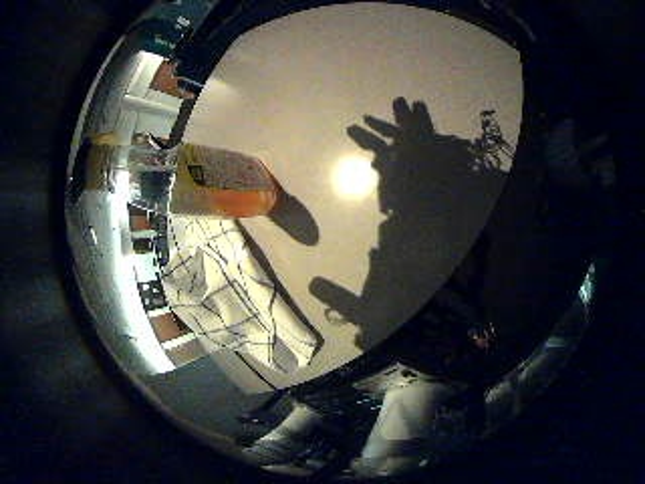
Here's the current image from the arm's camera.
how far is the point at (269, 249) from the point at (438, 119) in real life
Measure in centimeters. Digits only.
22.0
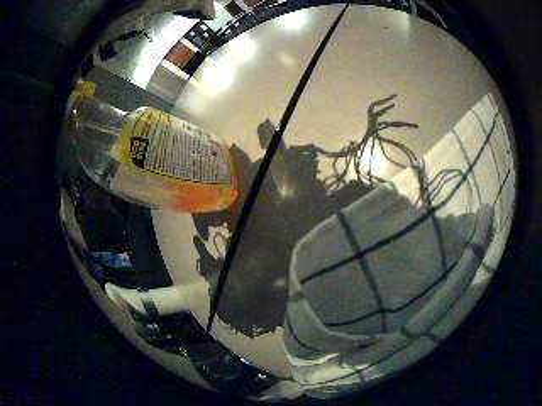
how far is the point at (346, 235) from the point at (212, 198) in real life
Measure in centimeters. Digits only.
10.2
